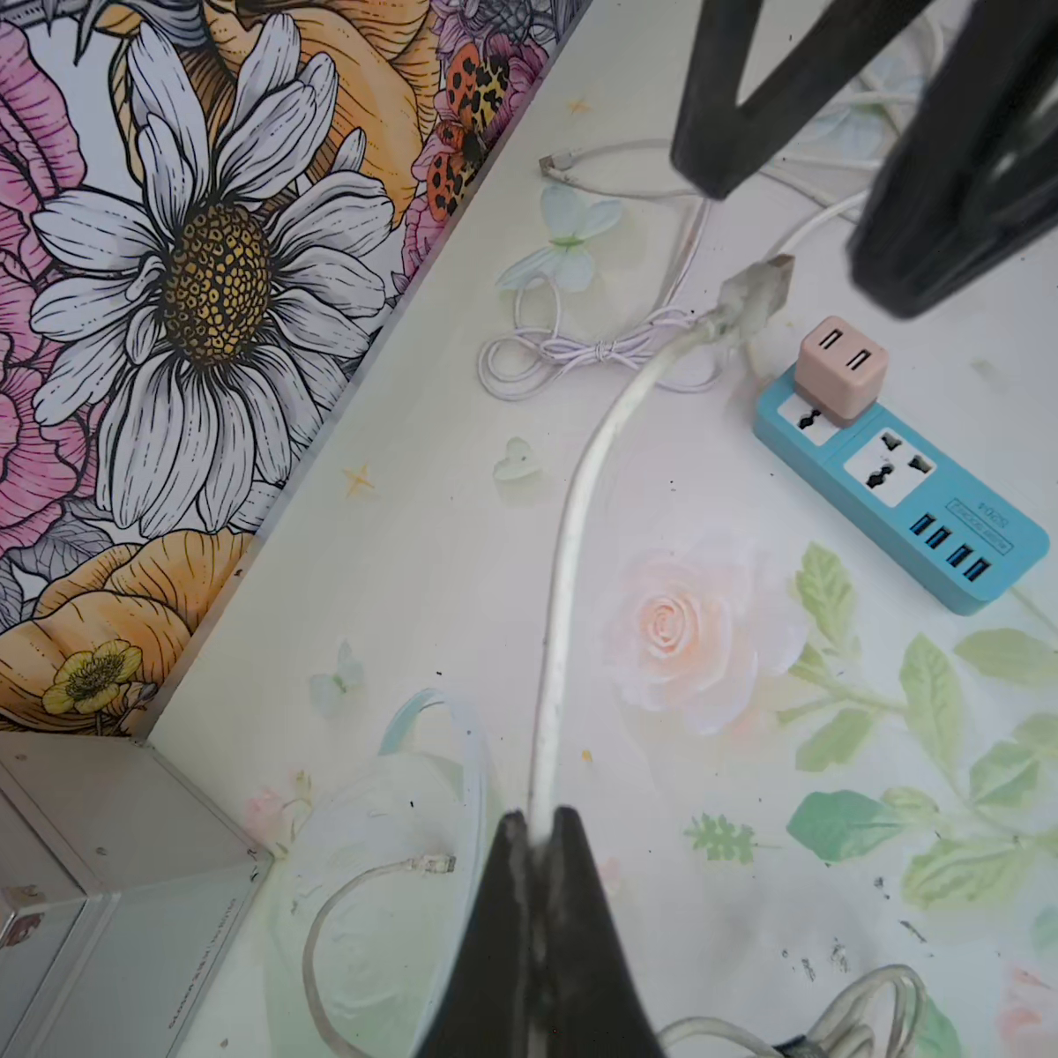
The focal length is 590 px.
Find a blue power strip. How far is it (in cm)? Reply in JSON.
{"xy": [924, 509], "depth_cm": 31.9}
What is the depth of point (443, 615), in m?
0.420
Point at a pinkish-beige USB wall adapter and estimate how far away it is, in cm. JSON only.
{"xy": [841, 361], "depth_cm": 31.4}
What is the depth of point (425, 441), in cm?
47.7
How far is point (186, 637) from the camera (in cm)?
50.2
